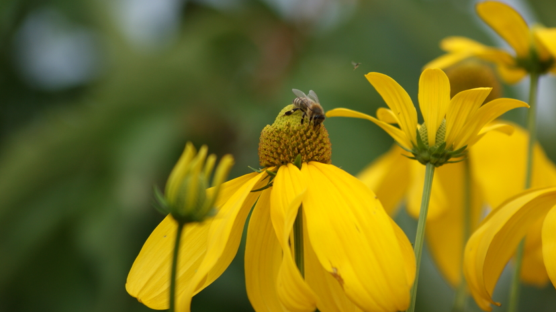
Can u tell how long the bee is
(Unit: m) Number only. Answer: 0.012
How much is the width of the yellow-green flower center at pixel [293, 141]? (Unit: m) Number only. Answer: 0.018
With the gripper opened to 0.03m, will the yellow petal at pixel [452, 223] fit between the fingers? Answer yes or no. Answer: yes
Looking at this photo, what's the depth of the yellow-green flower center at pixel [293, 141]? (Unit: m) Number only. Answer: 0.221
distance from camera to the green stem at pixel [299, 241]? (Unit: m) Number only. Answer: 0.196
